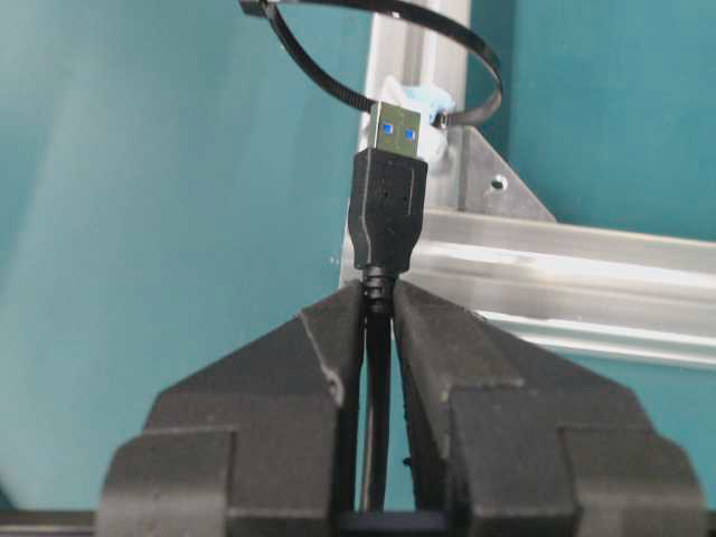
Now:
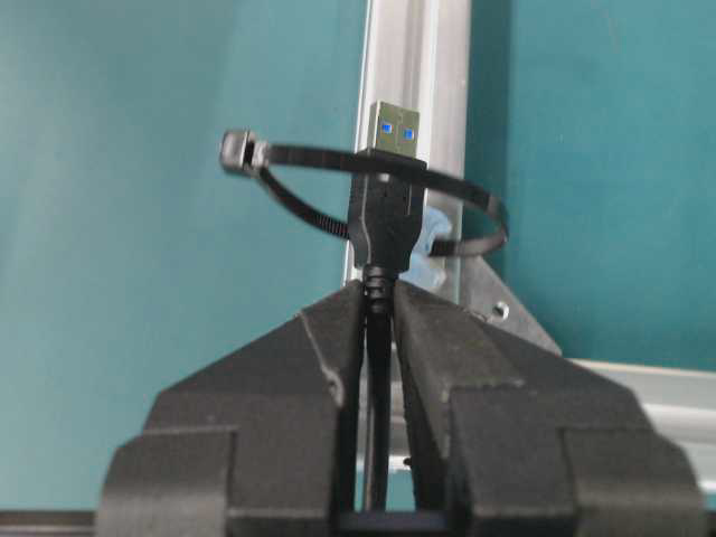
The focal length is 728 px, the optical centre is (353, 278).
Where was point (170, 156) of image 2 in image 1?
[199, 54]
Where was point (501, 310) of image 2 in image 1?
[501, 184]
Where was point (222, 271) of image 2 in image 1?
[243, 155]
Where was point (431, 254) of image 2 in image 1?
[434, 123]
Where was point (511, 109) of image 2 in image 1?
[518, 20]
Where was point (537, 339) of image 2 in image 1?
[534, 211]
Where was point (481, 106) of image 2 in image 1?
[489, 18]
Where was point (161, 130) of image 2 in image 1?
[191, 32]
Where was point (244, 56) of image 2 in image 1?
out of view
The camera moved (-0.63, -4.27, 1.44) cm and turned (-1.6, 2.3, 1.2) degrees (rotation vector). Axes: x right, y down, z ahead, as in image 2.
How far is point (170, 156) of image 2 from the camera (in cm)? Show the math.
In image 1: (199, 54)
Lens distortion: small
Corrected for the turn = (199, 54) rotated by (1.6, -2.3, -1.2) degrees = (162, 33)
Shift in y = 33 - 156 = -123 px
Pixels from centre = 33 - 278 = -245 px
Depth = (focal length · move down - pixels from centre · move ahead) / shift = (728 · (-4.27) - (-245) · 1.44) / (-123) = (-3108.56 - (-352.8)) / (-123) = -2755.76 / (-123) = 22.4 cm
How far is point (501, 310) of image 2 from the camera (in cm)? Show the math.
In image 1: (501, 184)
Lens distortion: small
Corrected for the turn = (501, 184) rotated by (1.6, -2.3, -1.2) degrees = (469, 161)
Shift in y = 161 - 310 = -149 px
Pixels from centre = 161 - 278 = -117 px
Depth = (focal length · move down - pixels from centre · move ahead) / shift = (728 · (-4.27) - (-117) · 1.44) / (-149) = (-3108.56 - (-168.48)) / (-149) = -2940.08 / (-149) = 19.7 cm
